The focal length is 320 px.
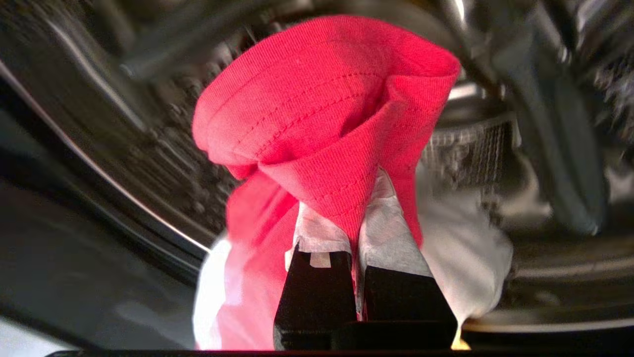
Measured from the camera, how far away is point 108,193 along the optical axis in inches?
8.57

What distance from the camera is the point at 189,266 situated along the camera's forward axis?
9.39 inches

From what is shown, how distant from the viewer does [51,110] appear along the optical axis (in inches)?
7.48

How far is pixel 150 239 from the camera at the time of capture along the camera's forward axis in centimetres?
22.9

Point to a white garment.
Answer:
(470, 258)

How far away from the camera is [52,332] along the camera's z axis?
0.18 metres

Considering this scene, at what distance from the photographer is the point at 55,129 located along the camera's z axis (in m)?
0.19

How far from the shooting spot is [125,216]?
222mm

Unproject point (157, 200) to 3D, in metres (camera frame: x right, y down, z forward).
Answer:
(-0.125, 0.015, 0.245)

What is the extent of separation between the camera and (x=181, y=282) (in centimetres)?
23.0
